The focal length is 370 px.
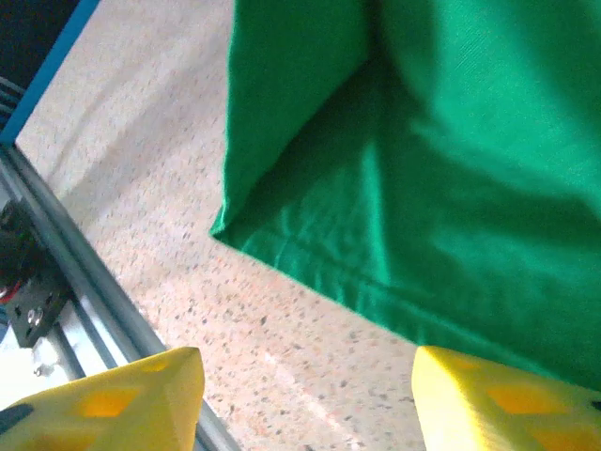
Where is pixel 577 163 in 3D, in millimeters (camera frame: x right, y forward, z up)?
(114, 150, 27)

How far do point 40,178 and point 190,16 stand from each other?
0.262 m

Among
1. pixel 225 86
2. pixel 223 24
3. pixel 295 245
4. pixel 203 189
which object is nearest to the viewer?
pixel 295 245

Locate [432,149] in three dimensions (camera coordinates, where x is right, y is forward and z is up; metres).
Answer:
(0.070, 0.197, 0.043)

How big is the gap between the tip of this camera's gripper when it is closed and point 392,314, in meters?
0.100

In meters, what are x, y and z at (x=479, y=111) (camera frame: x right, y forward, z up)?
(0.085, 0.175, 0.057)

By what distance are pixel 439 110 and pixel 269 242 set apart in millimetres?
125

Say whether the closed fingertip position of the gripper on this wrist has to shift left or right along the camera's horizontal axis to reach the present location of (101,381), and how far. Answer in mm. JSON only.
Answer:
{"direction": "left", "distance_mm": 41}

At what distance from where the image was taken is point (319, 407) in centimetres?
18.7

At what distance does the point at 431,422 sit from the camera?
8.2cm

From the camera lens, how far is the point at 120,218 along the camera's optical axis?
1.067ft

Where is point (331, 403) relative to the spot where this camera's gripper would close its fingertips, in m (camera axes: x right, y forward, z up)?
(0.013, 0.092, -0.054)

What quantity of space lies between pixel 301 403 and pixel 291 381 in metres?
0.012

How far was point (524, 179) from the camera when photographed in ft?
0.559

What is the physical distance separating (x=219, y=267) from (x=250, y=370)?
0.236 feet

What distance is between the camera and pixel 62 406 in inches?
2.54

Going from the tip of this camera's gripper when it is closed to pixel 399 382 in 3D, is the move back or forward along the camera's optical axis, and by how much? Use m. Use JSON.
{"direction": "forward", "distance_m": 0.079}

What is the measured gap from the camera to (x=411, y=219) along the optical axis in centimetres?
19.2

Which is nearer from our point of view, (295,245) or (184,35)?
(295,245)

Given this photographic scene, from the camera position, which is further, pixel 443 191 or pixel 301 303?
pixel 301 303

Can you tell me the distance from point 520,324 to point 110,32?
0.531 metres

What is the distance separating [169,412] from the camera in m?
0.074

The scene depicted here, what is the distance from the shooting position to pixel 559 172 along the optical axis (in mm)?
158

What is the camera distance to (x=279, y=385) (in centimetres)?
20.2

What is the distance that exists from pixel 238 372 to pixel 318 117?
16.8 cm

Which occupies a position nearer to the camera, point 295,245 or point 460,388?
point 460,388

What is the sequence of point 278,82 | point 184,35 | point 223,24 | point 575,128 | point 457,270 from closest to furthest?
point 575,128 < point 457,270 < point 278,82 < point 223,24 < point 184,35
